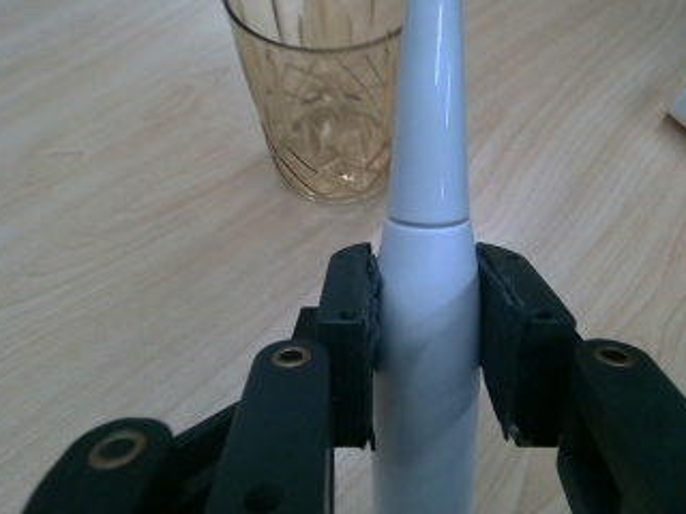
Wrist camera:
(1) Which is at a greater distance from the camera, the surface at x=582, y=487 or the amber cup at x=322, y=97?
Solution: The amber cup at x=322, y=97.
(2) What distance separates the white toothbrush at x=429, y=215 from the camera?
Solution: 8.7 cm.
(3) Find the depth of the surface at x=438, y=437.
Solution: 9.4 cm.
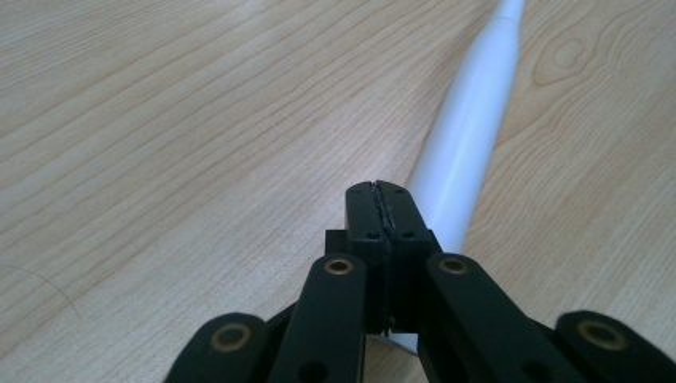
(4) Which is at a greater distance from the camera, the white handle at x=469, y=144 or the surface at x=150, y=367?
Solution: The white handle at x=469, y=144.
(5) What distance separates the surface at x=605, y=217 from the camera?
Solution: 14.5 cm.
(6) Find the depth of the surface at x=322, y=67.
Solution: 16.1 cm.
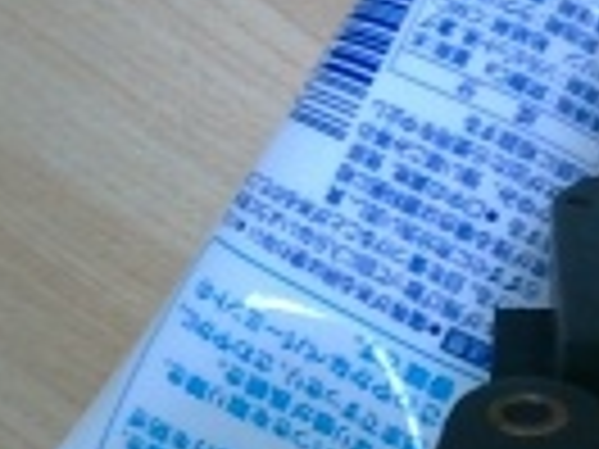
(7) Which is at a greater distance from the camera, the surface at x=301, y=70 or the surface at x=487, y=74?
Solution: The surface at x=301, y=70.
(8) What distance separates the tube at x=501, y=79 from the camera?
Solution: 10.6 cm.
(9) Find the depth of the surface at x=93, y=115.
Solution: 16.2 cm.
